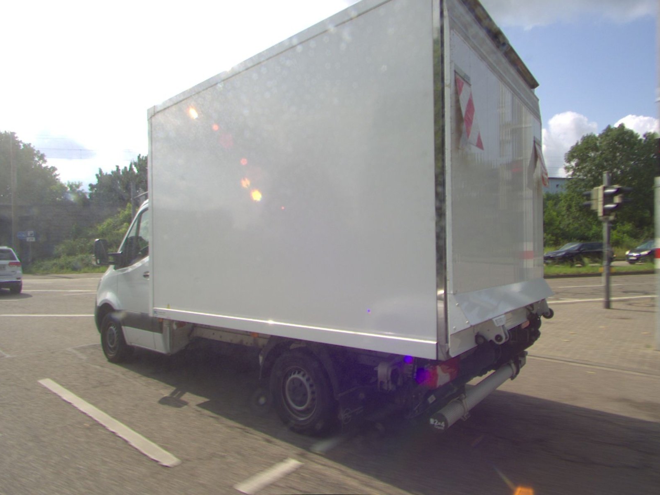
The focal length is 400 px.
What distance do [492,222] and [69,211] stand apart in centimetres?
4565

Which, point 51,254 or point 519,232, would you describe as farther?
point 51,254

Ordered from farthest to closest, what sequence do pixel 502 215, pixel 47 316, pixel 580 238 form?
pixel 580 238 > pixel 47 316 > pixel 502 215

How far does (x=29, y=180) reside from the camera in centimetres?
6943

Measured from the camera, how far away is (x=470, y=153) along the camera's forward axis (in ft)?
10.3

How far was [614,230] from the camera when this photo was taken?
164 feet

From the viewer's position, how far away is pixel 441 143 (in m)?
2.62

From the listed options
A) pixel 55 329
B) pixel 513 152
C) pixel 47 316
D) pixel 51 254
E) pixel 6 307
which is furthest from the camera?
pixel 51 254

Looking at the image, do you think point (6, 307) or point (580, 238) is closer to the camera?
point (6, 307)

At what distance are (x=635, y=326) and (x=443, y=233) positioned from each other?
8.69 meters

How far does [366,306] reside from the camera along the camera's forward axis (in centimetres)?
265

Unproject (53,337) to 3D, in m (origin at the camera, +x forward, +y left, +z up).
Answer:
(7.78, 5.41, -1.69)

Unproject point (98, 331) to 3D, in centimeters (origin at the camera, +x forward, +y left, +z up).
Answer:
(562, 326, -114)

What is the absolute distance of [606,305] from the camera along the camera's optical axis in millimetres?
12394

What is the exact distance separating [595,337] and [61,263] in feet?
124

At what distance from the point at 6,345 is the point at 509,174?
8474 mm

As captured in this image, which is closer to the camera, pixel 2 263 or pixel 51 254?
pixel 2 263

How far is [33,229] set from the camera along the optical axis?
3408 cm

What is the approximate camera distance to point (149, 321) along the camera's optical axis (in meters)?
4.37

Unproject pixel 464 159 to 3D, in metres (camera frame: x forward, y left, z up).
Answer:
(3.05, -1.00, 0.63)

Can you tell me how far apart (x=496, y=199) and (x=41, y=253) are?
4659cm

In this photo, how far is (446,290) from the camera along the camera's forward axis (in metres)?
2.77

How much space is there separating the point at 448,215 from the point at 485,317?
0.84 metres
